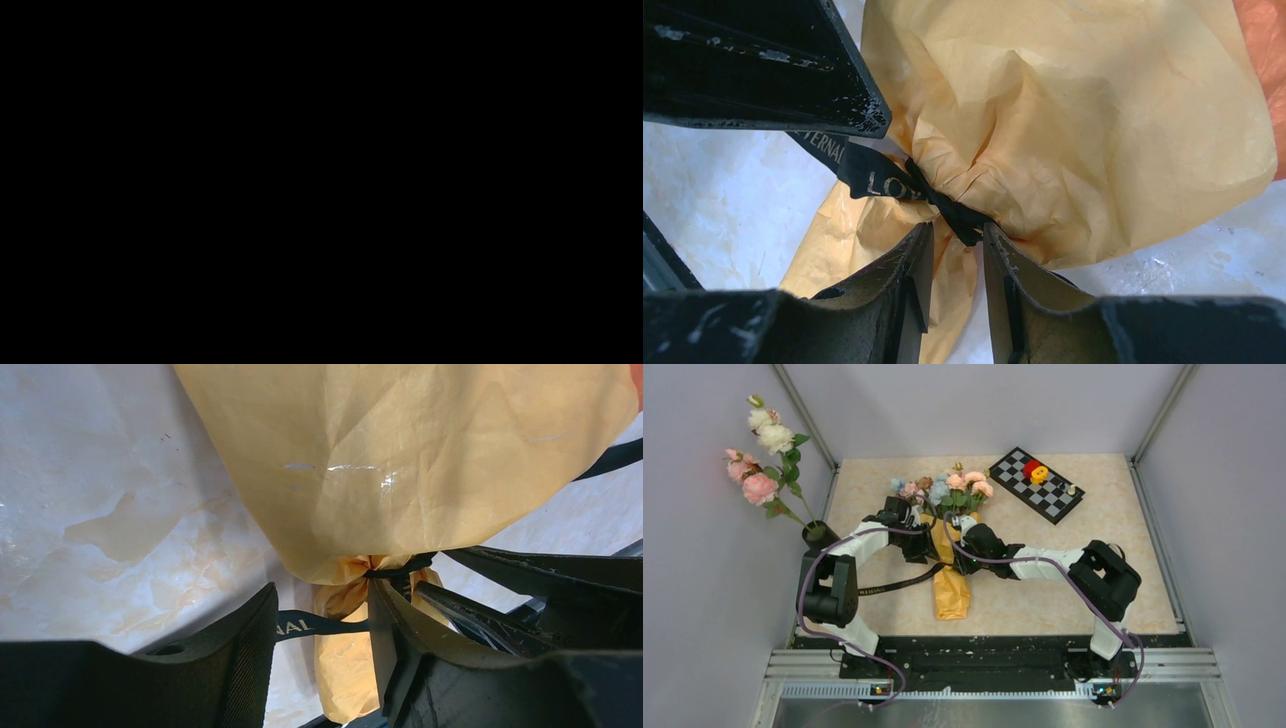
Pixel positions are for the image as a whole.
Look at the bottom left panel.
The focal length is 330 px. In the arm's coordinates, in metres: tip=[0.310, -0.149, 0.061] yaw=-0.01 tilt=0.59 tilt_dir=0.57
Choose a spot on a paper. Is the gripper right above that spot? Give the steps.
Paper: at (394, 455)
Spot straight below the gripper: (285, 541)
Offset right in the image ≈ 0.000 m
Offset up in the image ≈ 0.069 m
Image right, in the arm's axes = (cos(yaw), sin(yaw)) = (cos(-0.01), sin(-0.01)) = (1.000, -0.010)
Image up, in the arm's axes = (-sin(yaw), cos(yaw)) = (0.010, 1.000)
Move = offset right · image right + offset up · image up = 0.000 · (1.000, -0.010) + 0.069 · (0.010, 1.000) = (0.001, 0.069) m
Target = tip + move = (0.310, -0.149) + (0.001, 0.069) = (0.311, -0.080) m
Length of the move = √(0.001² + 0.069²) = 0.069 m
Lined up (within 0.02 m)? 0.069 ≥ 0.02, so no
